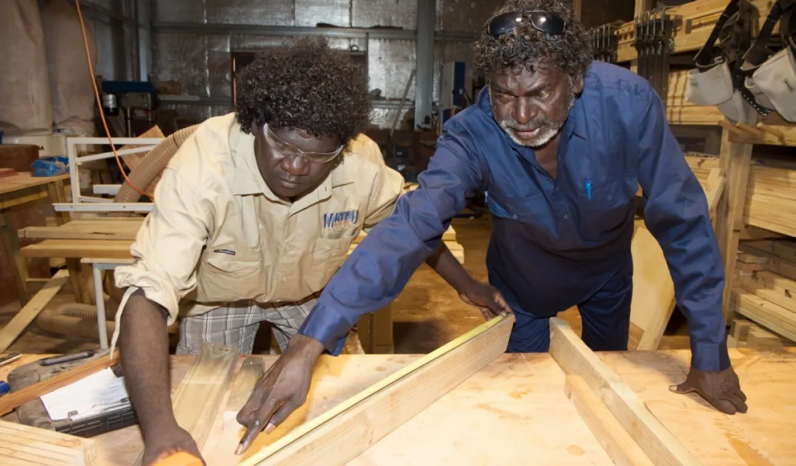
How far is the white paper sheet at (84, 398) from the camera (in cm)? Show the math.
Endpoints: (46, 411), (124, 384)
Real size: about 19.1 cm
Size in the image = sqrt((124 - 46)^2 + (411 - 384)^2) = 83 px
Focal length: about 560 px
Depth = focal length * real size / size in the image = 560 * 19.1 / 83 = 128.9 cm
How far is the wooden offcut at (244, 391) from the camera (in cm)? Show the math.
Endpoints: (259, 356), (224, 430)
Real size: about 19.4 cm
Size in the image = sqrt((259 - 224)^2 + (430 - 356)^2) = 82 px
Depth = focal length * real size / size in the image = 560 * 19.4 / 82 = 132.5 cm
